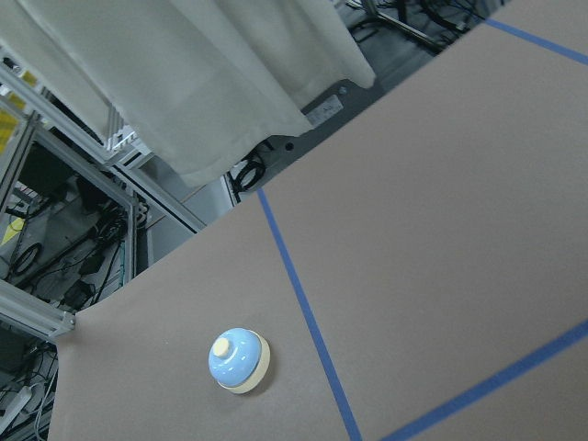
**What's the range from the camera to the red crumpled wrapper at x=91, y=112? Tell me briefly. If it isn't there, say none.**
none

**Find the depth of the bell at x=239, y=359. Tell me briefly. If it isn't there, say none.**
The camera is separated from the bell at x=239, y=359 by 43.3 cm.

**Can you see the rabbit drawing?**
No.

